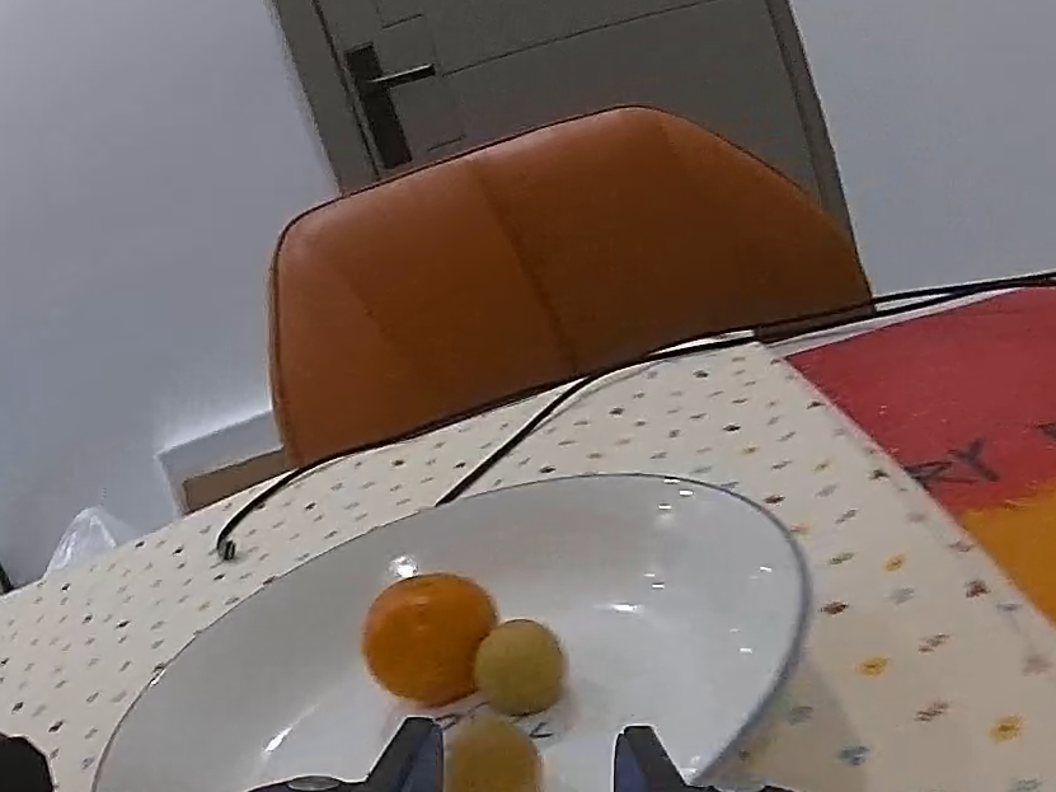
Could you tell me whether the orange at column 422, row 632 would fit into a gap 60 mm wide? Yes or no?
yes
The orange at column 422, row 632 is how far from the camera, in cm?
roughly 27.9 cm
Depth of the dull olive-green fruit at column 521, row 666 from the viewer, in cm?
roughly 26.5 cm
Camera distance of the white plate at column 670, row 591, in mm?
roughly 285 mm
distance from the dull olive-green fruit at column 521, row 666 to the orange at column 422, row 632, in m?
roughly 0.034 m
